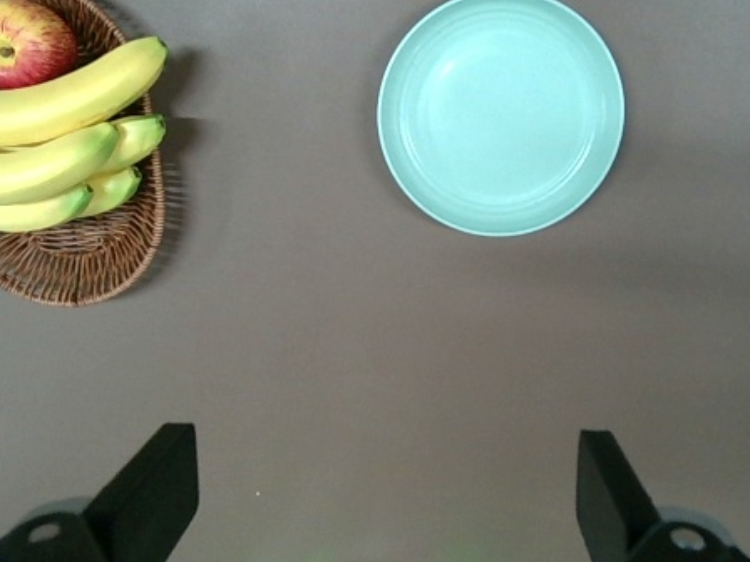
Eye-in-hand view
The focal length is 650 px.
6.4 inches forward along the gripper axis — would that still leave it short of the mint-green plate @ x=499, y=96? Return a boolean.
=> True
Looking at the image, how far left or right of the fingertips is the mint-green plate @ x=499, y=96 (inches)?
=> 2.7 inches to the right
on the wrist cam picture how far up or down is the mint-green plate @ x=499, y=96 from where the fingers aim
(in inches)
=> 5.2 inches up
